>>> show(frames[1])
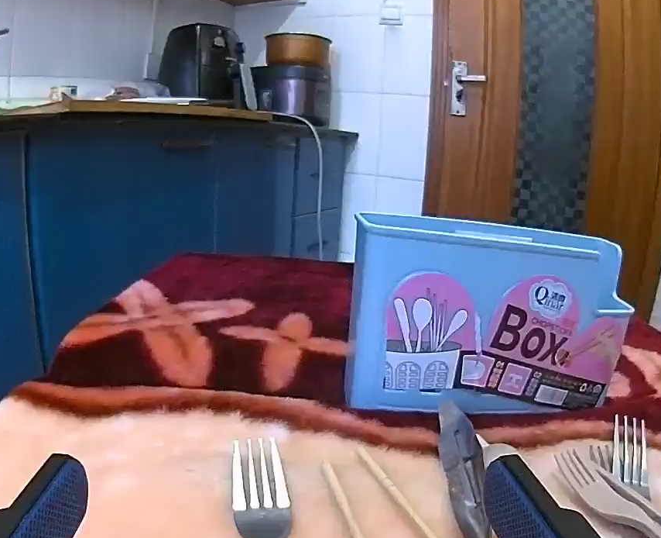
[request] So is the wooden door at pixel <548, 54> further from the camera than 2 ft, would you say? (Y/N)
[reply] Y
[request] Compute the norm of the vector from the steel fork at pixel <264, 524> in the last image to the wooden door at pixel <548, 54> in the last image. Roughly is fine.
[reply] 5 ft
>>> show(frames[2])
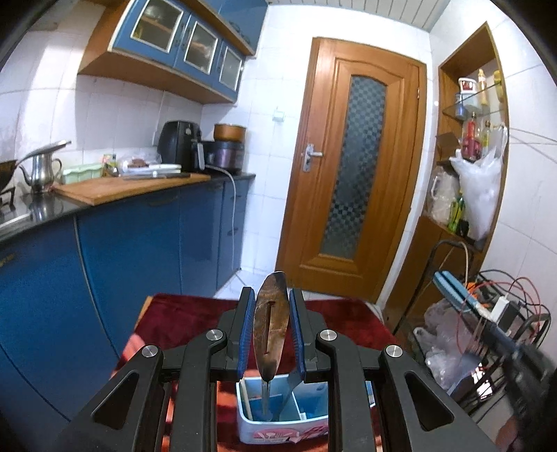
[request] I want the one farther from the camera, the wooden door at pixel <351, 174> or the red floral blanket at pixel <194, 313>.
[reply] The wooden door
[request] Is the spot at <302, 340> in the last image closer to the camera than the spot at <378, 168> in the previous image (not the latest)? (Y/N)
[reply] Y
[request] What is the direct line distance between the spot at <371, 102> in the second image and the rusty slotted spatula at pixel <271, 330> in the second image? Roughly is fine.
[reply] 5 ft
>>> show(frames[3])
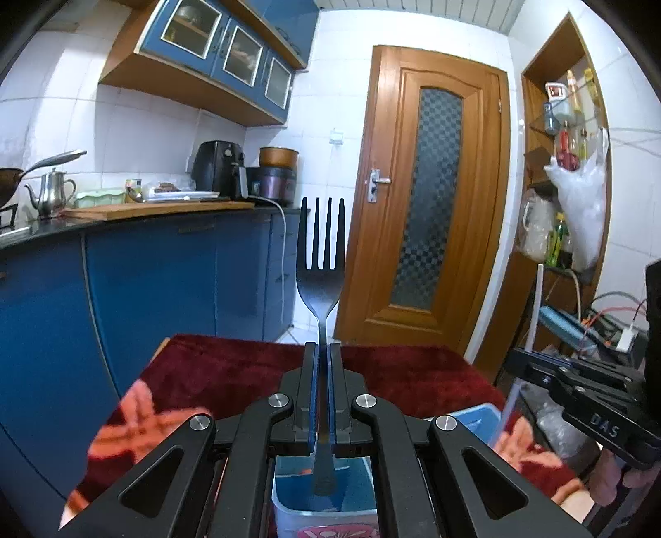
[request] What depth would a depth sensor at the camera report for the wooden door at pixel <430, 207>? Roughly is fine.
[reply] 4 ft
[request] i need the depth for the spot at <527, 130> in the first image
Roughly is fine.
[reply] 5 ft
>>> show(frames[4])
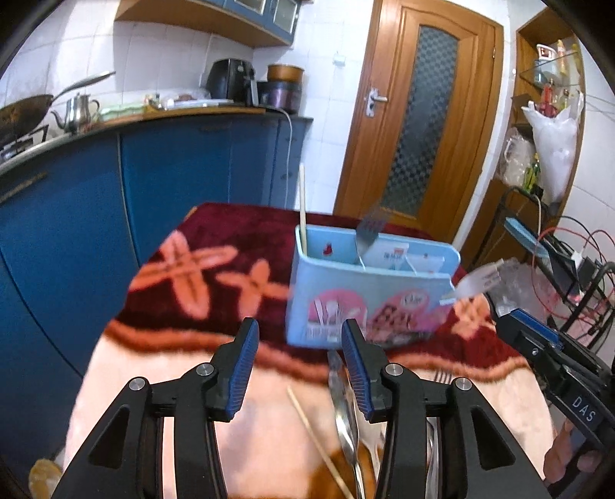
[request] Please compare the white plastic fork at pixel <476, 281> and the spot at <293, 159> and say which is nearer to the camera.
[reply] The white plastic fork at pixel <476, 281>
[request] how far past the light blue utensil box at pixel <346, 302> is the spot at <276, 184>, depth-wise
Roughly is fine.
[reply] 4 ft
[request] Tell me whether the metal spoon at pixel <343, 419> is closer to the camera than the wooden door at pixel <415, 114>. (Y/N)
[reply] Y
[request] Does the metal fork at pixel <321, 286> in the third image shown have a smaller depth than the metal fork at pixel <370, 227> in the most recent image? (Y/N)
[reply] Y
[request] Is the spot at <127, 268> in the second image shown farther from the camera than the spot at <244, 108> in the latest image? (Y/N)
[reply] N
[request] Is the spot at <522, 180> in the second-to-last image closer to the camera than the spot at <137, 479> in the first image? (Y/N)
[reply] N
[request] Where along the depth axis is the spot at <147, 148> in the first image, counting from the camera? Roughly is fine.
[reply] 3 ft
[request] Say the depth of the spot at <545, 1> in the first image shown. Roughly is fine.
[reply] 4 ft
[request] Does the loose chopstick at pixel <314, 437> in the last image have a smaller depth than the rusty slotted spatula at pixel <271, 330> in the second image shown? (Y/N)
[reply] N
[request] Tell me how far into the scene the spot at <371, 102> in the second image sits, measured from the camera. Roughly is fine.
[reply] 4 ft
